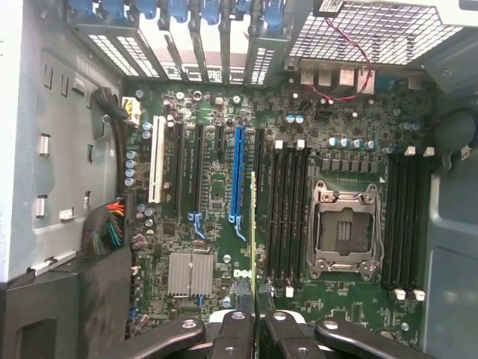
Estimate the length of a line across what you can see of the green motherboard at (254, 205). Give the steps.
True size ≈ 28.5 cm
Endpoints: (136, 201), (407, 212)
Apparent size = √((407 − 136)² + (212 − 201)²) = 271 px
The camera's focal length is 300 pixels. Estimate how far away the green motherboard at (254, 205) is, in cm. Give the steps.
Depth = focal length × true size ÷ apparent size = 300 × 28.5 ÷ 271 = 31.5 cm
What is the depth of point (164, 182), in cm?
30.2
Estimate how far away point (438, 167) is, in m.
0.306
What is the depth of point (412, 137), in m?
0.312
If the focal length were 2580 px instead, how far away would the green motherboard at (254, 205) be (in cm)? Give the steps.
Depth = focal length × true size ÷ apparent size = 2580 × 28.5 ÷ 271 = 271.3 cm
